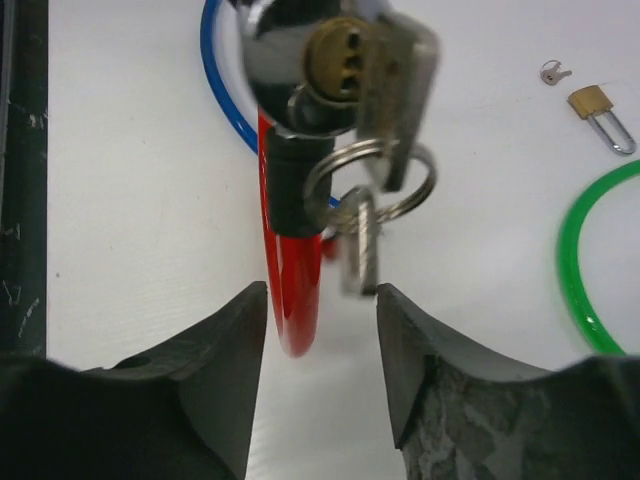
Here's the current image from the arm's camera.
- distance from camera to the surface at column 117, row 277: 10.6 inches.
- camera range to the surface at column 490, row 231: 11.8 inches.
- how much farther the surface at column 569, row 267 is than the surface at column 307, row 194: 7.5 inches.
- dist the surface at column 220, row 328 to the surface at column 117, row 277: 8.1 inches.
